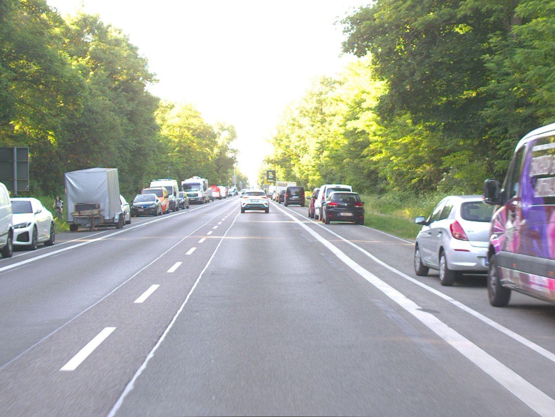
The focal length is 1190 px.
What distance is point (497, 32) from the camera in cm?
4533

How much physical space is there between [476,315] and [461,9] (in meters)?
31.2

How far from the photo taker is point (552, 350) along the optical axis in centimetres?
1165

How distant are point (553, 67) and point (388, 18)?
1183cm

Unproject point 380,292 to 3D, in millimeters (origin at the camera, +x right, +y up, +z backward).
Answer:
(1534, -1251, -17793)

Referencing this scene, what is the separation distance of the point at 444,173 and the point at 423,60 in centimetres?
2725

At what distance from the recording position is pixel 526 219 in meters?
14.5

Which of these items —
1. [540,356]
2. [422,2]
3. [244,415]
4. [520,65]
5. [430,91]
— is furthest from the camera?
[430,91]

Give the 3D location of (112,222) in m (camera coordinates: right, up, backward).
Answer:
(-6.75, -0.57, -48.56)

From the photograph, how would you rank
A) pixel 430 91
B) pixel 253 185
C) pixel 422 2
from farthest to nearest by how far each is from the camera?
pixel 253 185 → pixel 430 91 → pixel 422 2

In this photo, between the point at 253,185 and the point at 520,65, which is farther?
the point at 253,185

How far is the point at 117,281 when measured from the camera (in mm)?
19783

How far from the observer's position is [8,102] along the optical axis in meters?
55.7

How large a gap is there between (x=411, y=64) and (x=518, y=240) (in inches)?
1274

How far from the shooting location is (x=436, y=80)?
1991 inches

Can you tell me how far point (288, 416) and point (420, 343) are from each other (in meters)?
4.08

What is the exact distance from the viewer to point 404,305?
15.9 meters

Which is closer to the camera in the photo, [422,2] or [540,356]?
[540,356]

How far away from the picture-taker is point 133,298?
16.6m

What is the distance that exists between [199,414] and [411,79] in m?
40.0

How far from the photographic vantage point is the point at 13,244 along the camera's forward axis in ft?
92.7

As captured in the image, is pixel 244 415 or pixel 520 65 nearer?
pixel 244 415

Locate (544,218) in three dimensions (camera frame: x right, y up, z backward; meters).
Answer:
(3.04, -0.12, -13.54)
